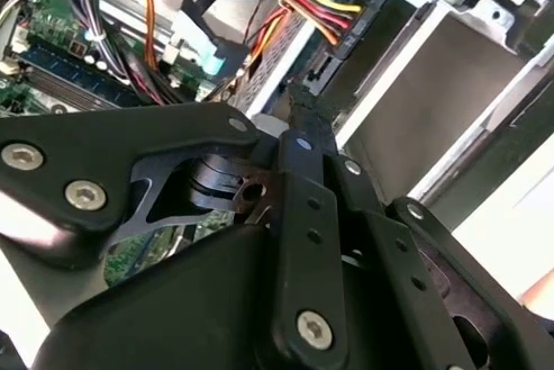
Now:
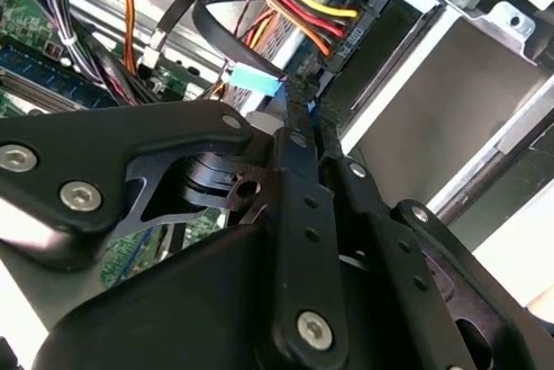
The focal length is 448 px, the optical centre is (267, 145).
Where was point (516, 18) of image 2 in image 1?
[497, 12]
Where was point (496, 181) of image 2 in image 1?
[482, 156]
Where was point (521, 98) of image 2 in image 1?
[503, 82]
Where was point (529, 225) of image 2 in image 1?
[522, 217]
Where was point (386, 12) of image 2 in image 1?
[385, 7]
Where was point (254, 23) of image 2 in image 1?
[266, 21]
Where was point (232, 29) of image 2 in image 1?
[243, 30]
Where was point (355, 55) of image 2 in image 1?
[359, 45]
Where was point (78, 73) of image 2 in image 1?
[101, 70]
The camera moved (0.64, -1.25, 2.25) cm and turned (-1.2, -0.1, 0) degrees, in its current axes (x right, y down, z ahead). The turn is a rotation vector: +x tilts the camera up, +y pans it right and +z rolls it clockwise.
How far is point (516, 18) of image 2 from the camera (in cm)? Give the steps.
Same point in image 1: (497, 12)
Lens distortion: small
Without the rotation = (497, 12) rotated by (1.2, 0.1, 0) degrees = (499, 2)
Shift in x = 499 − 516 = -17 px
Pixels from centre = 499 − 267 = 232 px
Depth = (focal length × move right − pixels from centre × move ahead) ÷ shift = (448 × 0.64 − 232 × 2.25) ÷ (-17) = (286.72 − 522) ÷ (-17) = -235.28 ÷ (-17) = 13.8 cm
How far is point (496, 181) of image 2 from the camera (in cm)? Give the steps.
Same point in image 1: (482, 156)
Lens distortion: small
Without the rotation = (482, 156) rotated by (1.2, 0.1, 0) degrees = (483, 147)
Shift in y = 147 − 181 = -34 px
Pixels from centre = 147 − 145 = 2 px
Depth = (focal length × move down − pixels from centre × move ahead) ÷ shift = (448 × (-1.25) − 2 × 2.25) ÷ (-34) = (-560 − 4.5) ÷ (-34) = -564.5 ÷ (-34) = 16.6 cm
